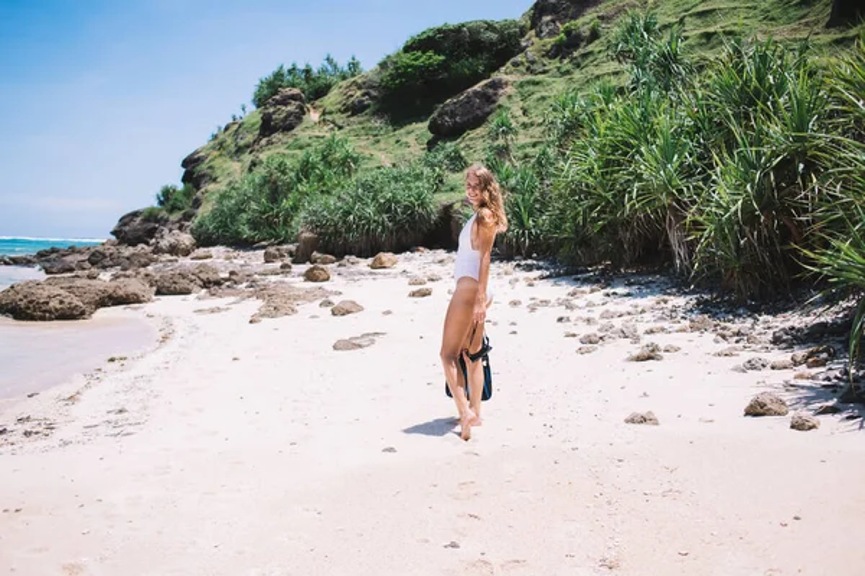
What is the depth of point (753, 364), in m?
5.357
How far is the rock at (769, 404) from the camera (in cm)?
424.6
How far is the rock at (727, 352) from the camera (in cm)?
589.5
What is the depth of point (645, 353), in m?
5.953
